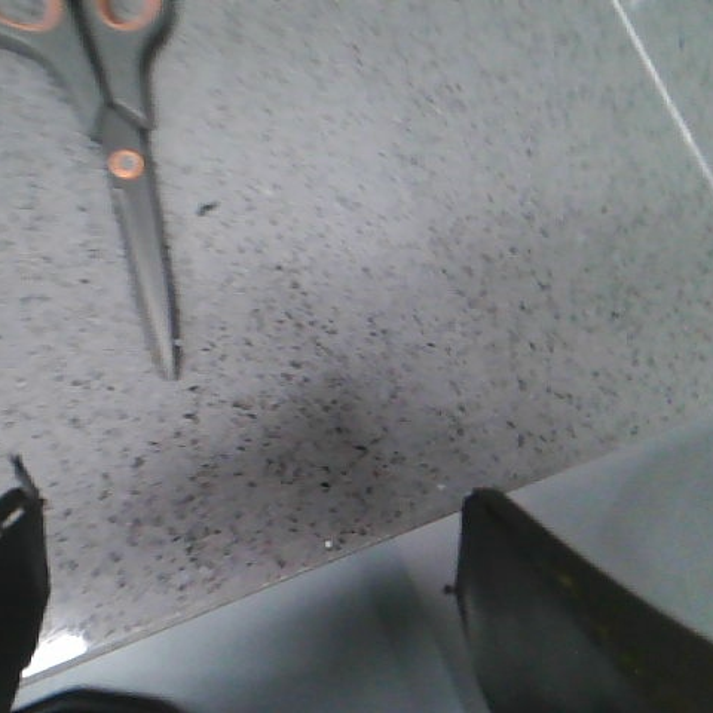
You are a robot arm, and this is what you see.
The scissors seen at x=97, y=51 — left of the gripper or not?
Yes

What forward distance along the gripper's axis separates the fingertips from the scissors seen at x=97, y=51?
Looks like 7.9in.

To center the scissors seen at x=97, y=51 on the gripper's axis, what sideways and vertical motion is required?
Go 2.4in to the left and 3.0in up.

